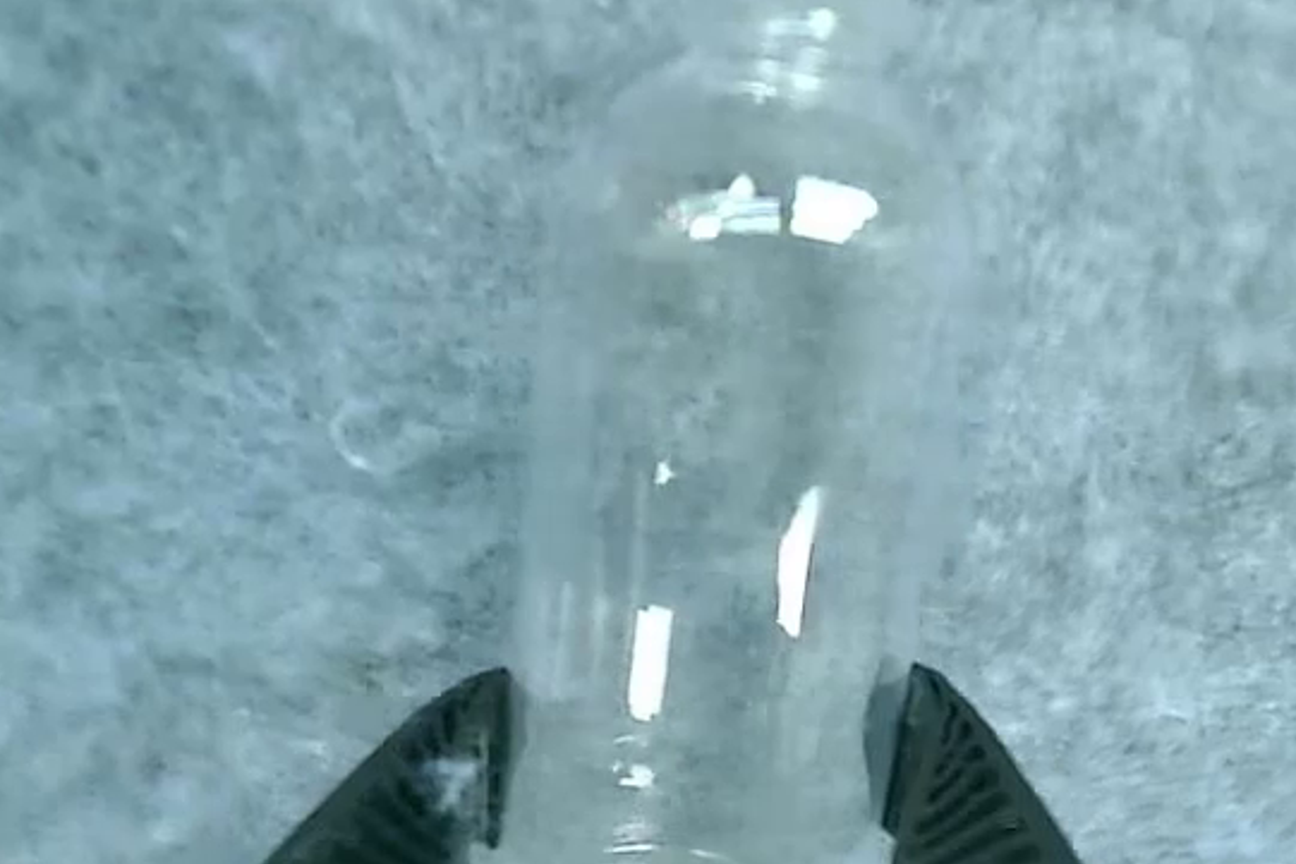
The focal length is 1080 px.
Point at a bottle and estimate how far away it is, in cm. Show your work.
Position in the image: (746, 475)
Edge pixels: (530, 485), (947, 528)
Span in the image = sqrt((947 - 530)^2 + (528 - 485)^2) = 419 px
Real span ≈ 5.0 cm
Depth = focal length * real span / span in the image = 1080 * 5.0 / 419 = 12.9 cm
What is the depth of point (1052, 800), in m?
0.143
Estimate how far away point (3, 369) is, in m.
0.115
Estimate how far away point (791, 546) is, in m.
0.122
